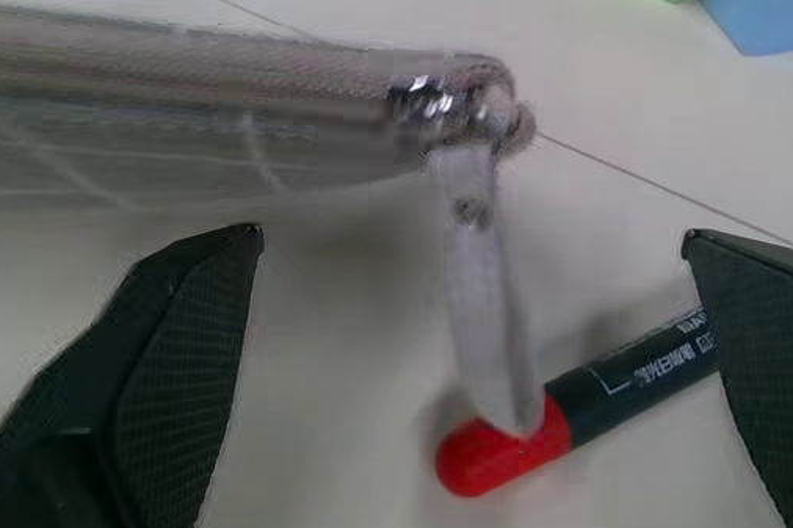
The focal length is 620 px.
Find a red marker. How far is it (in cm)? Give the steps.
Position in the image: (585, 417)
Edges: (562, 376), (593, 438)
Size in pixels = √((593 - 562)² + (438 - 376)²) = 69 px
Actual size ≈ 1.7 cm
Distance from the camera = focal length · actual size / size in pixels = 620 · 1.7 / 69 = 15.3 cm
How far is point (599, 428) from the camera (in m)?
0.16
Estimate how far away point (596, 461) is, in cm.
16.4
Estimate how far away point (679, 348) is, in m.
0.17
